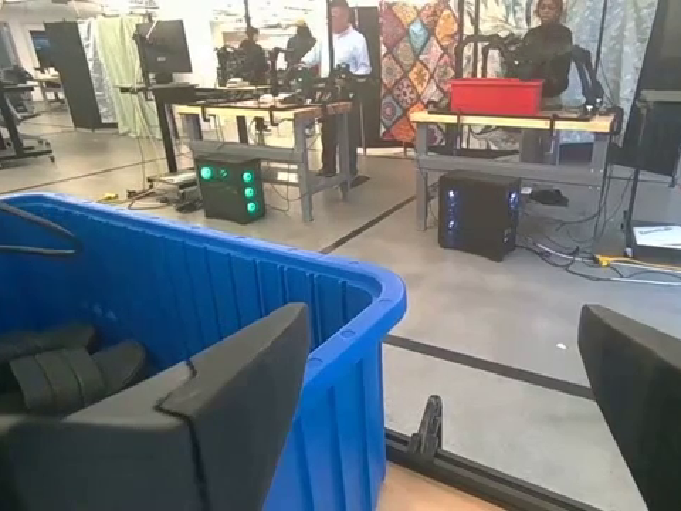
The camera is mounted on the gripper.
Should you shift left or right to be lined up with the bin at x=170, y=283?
Left.
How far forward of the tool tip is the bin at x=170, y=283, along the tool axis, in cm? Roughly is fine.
~33 cm.
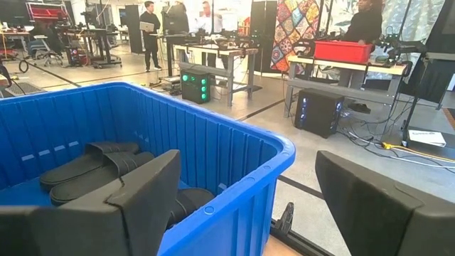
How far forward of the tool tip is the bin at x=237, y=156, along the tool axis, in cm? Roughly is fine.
~26 cm.
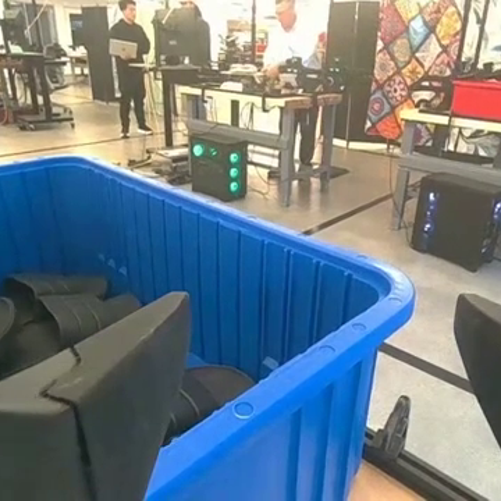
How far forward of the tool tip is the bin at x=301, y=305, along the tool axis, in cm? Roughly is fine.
~26 cm.
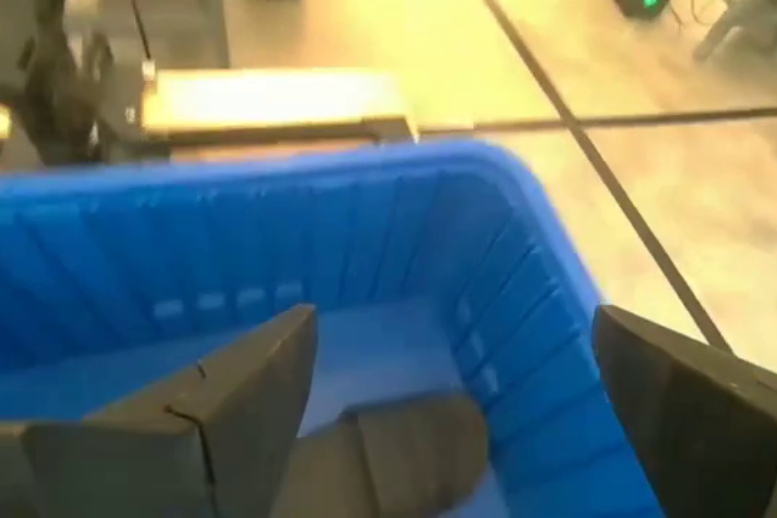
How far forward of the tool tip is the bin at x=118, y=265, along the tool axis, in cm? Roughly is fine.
~18 cm.
